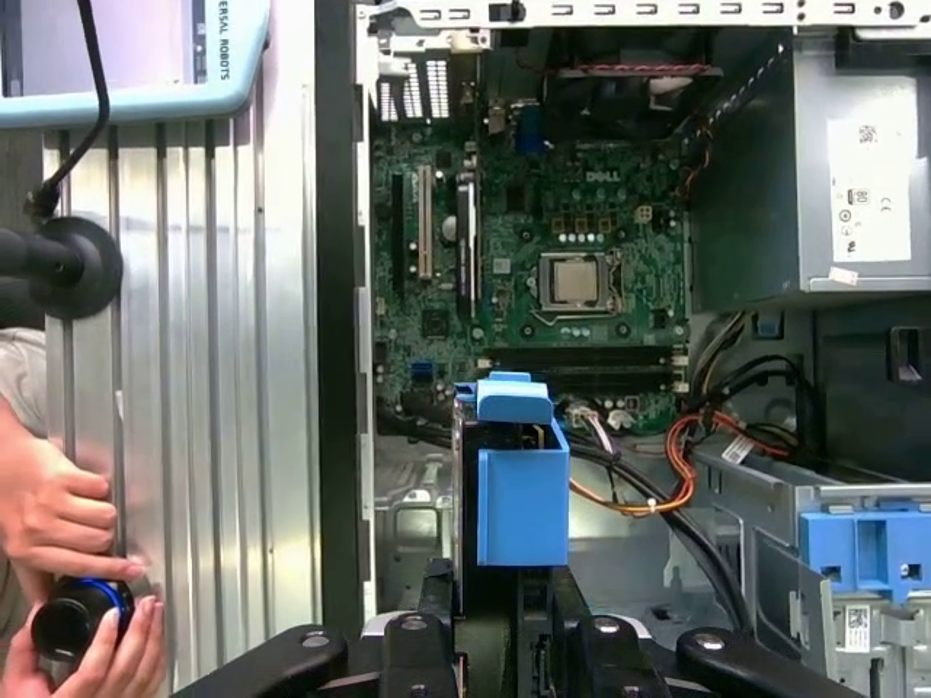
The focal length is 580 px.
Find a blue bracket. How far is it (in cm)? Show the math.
Position in the image: (521, 480)
Edges: (479, 470), (569, 468)
Size in the image = sqrt((569 - 479)**2 + (470 - 468)**2) = 90 px
True size ~ 1.9 cm
Distance = focal length * true size / size in the image = 580 * 1.9 / 90 = 12.2 cm
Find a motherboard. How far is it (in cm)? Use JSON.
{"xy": [534, 261], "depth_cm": 44.8}
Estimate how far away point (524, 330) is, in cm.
44.8
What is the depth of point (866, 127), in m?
0.31
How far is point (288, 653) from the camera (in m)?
0.10
